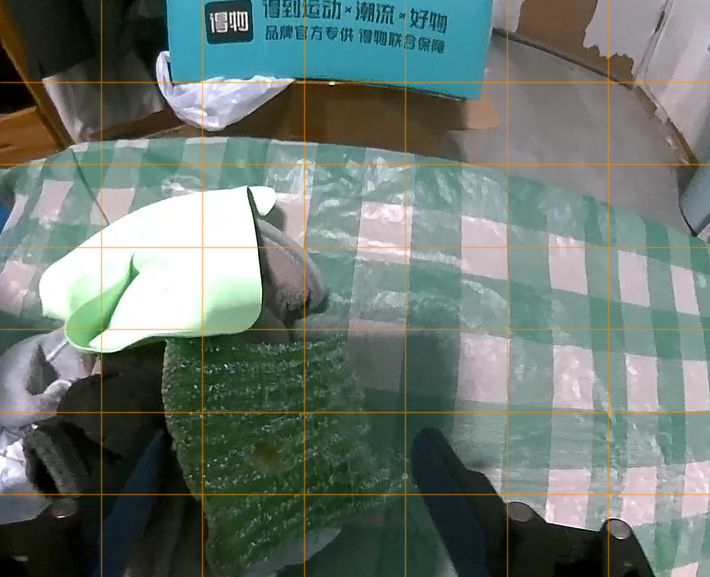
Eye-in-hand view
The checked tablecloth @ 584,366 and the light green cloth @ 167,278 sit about 22.4 cm from each other.
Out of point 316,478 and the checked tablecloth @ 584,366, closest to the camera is point 316,478.
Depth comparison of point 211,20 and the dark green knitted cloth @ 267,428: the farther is point 211,20.
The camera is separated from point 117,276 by 18.0 cm.
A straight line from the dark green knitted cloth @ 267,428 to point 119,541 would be 6.2 cm long.
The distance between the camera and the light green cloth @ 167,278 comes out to 13.7 cm.
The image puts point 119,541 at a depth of 5.9 cm.
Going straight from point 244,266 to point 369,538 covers 13.5 cm.
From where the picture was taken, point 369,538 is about 15.3 cm away.
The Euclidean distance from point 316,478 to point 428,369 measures 9.3 cm.
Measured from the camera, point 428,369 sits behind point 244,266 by 6.4 cm.
